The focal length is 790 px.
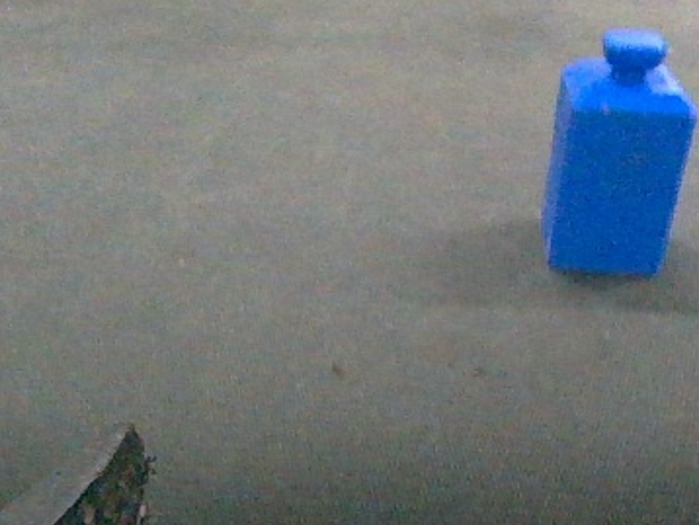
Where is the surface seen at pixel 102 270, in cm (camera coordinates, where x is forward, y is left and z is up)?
(32.1, 9.6, -0.3)

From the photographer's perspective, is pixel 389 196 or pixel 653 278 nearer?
pixel 653 278

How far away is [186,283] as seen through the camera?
1.020ft

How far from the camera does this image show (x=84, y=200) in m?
0.376

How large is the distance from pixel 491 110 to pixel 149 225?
23.6 centimetres

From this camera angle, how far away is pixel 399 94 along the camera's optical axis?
0.514 metres

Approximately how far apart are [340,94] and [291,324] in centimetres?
26.1

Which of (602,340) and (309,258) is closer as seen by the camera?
(602,340)

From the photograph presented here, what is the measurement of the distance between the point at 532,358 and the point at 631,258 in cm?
7.3

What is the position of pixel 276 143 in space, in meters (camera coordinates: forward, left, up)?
(0.437, 0.039, 0.064)

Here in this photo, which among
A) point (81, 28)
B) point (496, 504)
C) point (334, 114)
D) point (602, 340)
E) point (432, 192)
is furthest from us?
point (81, 28)

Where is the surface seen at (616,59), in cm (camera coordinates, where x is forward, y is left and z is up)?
(28.2, -9.7, 7.4)

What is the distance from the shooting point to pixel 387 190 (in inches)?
15.14

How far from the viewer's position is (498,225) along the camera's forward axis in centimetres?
34.9

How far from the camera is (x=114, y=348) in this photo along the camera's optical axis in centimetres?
27.8

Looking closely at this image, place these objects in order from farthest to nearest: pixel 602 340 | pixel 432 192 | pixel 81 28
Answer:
pixel 81 28
pixel 432 192
pixel 602 340

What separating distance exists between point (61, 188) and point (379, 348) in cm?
19.6

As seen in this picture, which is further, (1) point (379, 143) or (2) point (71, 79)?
(2) point (71, 79)

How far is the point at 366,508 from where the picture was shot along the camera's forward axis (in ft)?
0.758

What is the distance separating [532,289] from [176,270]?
14.0 centimetres

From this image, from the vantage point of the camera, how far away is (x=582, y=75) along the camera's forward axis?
0.297 m

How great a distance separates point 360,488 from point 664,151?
0.164 m

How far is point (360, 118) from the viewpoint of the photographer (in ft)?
1.556
